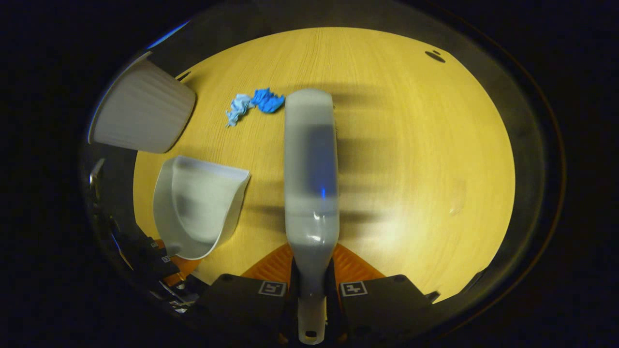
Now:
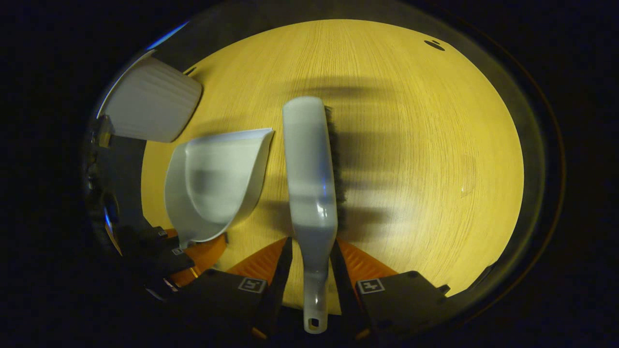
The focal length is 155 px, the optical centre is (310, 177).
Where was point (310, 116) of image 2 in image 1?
moved
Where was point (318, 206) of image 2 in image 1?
moved
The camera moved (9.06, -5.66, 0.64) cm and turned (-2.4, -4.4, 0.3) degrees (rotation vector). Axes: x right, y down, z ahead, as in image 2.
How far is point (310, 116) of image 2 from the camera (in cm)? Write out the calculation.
In image 1: it moved, so can't triangulate
Estimated depth ≈ 11.3 cm
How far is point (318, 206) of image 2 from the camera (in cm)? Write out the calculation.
In image 1: it moved, so can't triangulate
Estimated depth ≈ 11.1 cm
